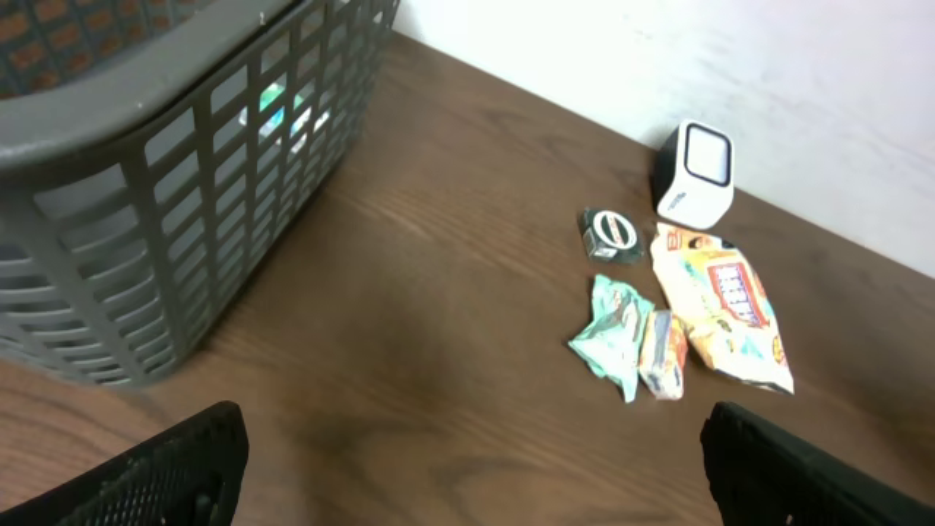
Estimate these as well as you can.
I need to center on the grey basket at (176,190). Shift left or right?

left

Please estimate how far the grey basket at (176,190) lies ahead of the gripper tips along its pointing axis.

4.6 in more.

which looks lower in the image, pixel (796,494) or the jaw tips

In the image, pixel (796,494) appears lower than the jaw tips.

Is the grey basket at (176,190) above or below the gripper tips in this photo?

In the photo, the grey basket at (176,190) is above the gripper tips.

